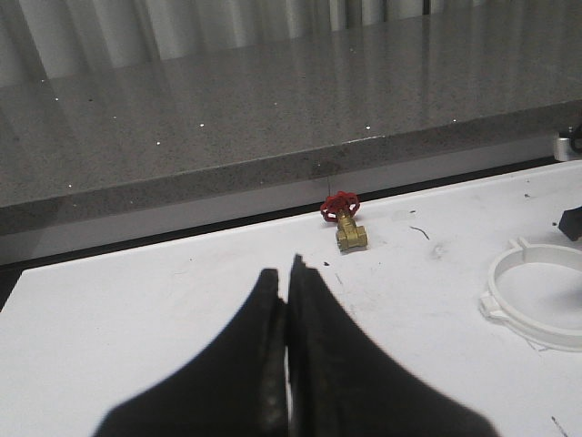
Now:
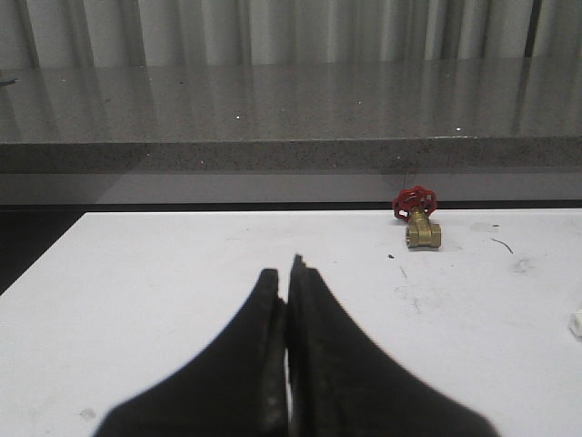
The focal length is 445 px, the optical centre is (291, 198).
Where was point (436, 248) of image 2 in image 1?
[365, 247]
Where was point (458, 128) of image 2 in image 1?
[369, 127]
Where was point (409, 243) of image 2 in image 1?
[341, 247]
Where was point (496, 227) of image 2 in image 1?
[412, 213]
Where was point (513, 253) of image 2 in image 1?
[429, 239]
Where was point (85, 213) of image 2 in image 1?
[24, 271]
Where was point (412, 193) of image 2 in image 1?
[336, 198]
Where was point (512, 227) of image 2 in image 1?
[427, 210]
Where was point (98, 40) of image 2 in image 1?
out of view
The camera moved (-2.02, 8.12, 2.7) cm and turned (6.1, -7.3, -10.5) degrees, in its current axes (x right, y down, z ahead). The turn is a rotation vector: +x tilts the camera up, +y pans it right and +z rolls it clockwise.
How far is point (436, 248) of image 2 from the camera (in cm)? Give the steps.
In image 1: (365, 247)
Lens distortion: small
With the camera's turn undone = (365, 247) rotated by (-6.1, 7.3, 10.5) degrees = (411, 316)
Disparity in y = 316 - 248 = 68 px
Pixels from centre = 316 - 198 = 118 px
Depth = (focal length * move down - pixels from centre * move ahead) / disparity = (445 * 8.12 - 118 * 2.7) / 68 = (3613.4 - 318.6) / 68 = 3294.8 / 68 = 48.5 cm
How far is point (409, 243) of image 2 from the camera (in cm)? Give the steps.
In image 1: (341, 247)
Lens distortion: small
With the camera's turn undone = (341, 247) rotated by (-6.1, 7.3, 10.5) degrees = (386, 311)
Disparity in y = 311 - 243 = 68 px
Pixels from centre = 311 - 198 = 113 px
Depth = (focal length * move down - pixels from centre * move ahead) / disparity = (445 * 8.12 - 113 * 2.7) / 68 = (3613.4 - 305.1) / 68 = 3308.3 / 68 = 48.7 cm
